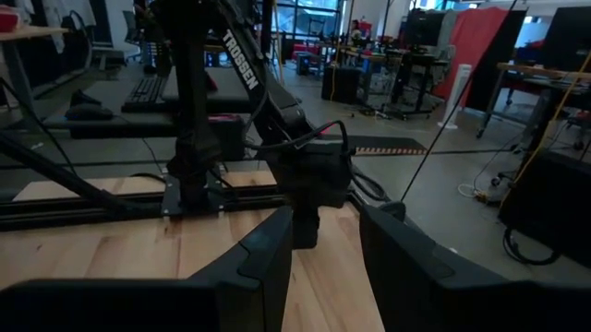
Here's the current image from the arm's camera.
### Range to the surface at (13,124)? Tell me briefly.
Roughly 2.93 meters.

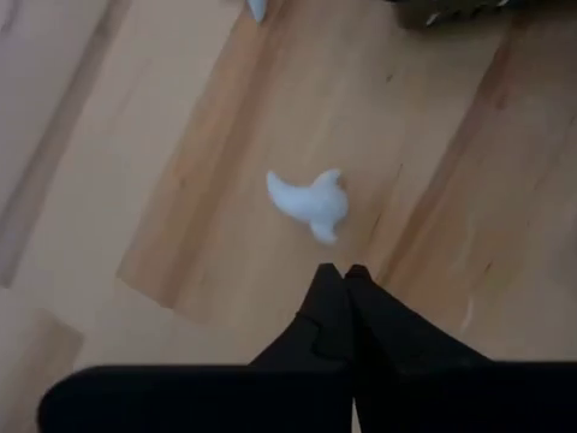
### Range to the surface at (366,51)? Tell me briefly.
Roughly 0.14 meters.

